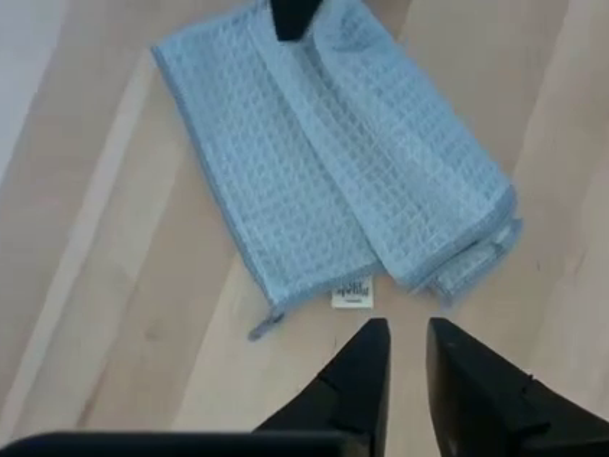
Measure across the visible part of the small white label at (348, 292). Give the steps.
Physical size ≈ 2.4 cm
Edges: (332, 292), (373, 292)
Apparent size = 373 − 332 = 41 px
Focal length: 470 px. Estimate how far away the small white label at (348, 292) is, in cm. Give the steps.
Distance from the camera = focal length × physical size ÷ apparent size = 470 × 2.4 ÷ 41 = 27.5 cm
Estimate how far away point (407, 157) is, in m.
0.269
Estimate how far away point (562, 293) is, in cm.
28.5
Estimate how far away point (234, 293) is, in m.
0.275
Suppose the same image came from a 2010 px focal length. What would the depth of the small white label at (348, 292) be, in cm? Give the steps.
Distance from the camera = focal length × physical size ÷ apparent size = 2010 × 2.4 ÷ 41 = 117.7 cm
